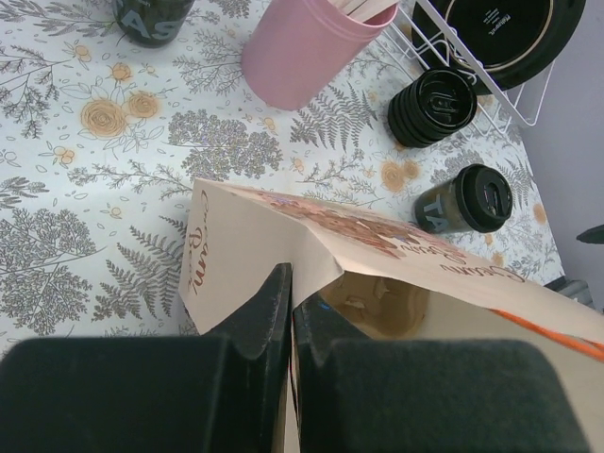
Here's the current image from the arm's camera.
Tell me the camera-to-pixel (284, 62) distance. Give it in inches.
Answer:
Around 15.3in.
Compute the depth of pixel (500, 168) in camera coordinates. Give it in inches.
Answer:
The camera is 25.9in from pixel (500, 168).
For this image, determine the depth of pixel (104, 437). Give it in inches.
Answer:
Around 1.1in.
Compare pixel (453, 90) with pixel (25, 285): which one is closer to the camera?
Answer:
Pixel (25, 285) sits closer.
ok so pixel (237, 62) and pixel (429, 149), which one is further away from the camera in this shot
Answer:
Pixel (429, 149) is more distant.
